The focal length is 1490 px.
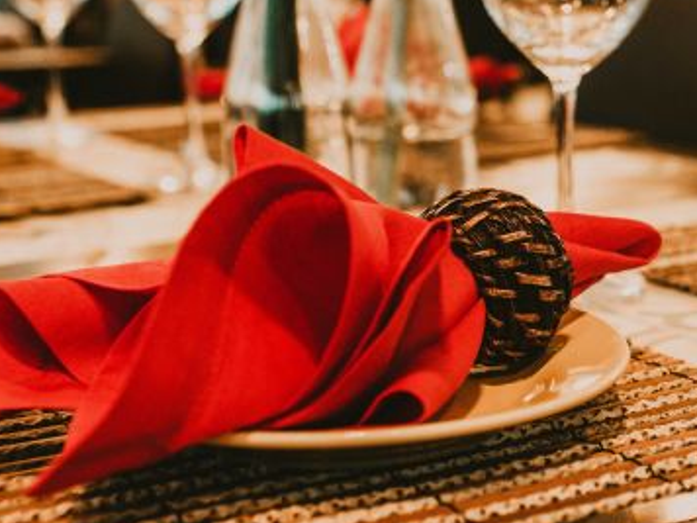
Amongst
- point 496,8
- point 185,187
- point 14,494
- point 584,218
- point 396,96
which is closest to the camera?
point 14,494

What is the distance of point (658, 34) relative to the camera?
171 centimetres

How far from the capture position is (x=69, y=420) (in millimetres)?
597

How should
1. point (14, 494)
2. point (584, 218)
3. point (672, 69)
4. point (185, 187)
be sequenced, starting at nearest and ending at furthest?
point (14, 494) → point (584, 218) → point (185, 187) → point (672, 69)

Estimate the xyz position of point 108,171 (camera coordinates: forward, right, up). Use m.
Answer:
(1.30, -0.20, 0.08)

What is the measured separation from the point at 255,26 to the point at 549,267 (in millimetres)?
463

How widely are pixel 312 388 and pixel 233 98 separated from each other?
51cm

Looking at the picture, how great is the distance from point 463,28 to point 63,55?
101cm

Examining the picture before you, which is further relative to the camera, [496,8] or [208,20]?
[208,20]

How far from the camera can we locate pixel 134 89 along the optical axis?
2300 millimetres

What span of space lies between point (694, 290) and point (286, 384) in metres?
0.35

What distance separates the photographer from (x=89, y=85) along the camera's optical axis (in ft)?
7.37

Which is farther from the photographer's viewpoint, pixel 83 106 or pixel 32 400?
pixel 83 106

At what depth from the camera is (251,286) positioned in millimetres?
528

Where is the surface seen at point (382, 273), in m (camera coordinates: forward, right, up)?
(0.54, 0.01, 0.00)

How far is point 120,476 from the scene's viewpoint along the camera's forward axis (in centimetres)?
52

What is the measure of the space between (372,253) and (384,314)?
2 cm

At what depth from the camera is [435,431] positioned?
484mm

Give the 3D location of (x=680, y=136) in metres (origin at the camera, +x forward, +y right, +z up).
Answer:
(1.67, 0.38, 0.14)

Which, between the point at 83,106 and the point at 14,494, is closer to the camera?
the point at 14,494

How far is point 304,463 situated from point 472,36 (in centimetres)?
286

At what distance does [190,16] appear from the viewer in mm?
1215

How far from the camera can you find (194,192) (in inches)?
46.8
